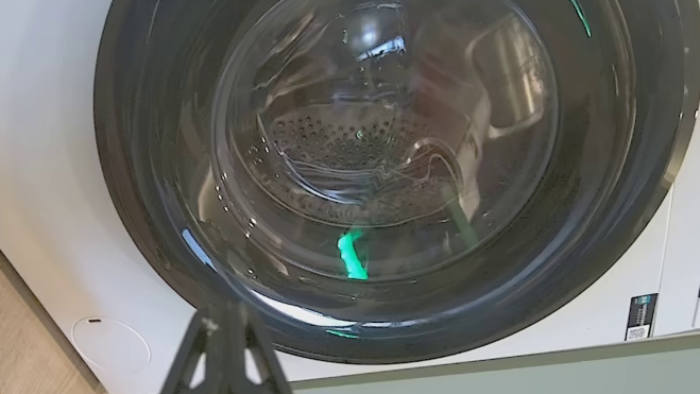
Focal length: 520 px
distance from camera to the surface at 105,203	51.9 centimetres
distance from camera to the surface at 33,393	58.8 centimetres
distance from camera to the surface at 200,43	42.8 centimetres
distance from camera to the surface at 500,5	43.7 centimetres
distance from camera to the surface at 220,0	41.1 centimetres
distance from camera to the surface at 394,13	44.6 centimetres
